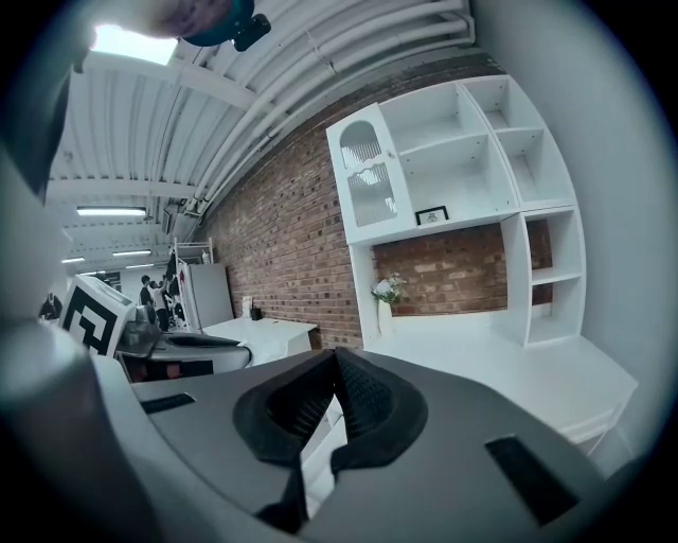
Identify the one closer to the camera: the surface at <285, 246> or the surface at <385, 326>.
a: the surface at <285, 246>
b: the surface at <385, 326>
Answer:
b
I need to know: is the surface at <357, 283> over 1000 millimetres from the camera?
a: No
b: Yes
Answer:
a
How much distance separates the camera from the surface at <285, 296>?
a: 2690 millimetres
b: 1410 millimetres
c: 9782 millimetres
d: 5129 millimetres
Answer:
b
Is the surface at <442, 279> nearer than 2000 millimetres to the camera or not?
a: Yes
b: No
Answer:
a
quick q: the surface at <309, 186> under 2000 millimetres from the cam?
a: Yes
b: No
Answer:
a
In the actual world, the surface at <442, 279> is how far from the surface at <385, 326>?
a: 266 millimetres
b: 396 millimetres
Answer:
b
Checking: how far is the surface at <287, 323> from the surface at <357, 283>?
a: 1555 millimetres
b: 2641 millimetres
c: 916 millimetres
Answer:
c
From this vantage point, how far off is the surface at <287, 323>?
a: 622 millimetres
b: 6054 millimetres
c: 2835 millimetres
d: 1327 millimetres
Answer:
d
